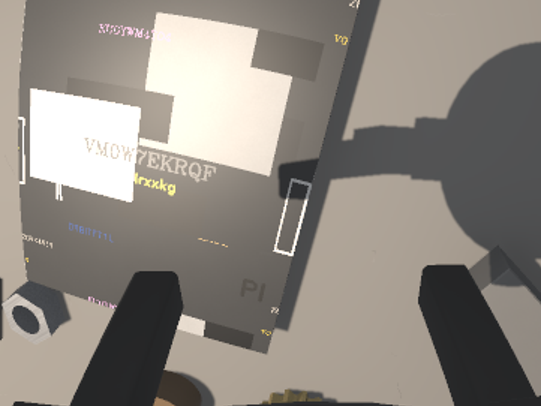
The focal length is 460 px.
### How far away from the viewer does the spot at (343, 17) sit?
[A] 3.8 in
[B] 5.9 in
[B] 5.9 in

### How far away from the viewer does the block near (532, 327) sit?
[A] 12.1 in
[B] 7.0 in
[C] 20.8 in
[B] 7.0 in

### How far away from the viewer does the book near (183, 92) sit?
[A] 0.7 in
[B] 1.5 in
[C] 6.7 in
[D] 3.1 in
[C] 6.7 in

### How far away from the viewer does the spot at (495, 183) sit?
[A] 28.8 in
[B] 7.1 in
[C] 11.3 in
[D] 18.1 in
[B] 7.1 in

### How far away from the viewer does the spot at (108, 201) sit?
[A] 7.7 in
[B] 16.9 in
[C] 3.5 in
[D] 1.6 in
[A] 7.7 in

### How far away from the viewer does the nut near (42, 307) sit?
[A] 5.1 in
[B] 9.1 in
[B] 9.1 in

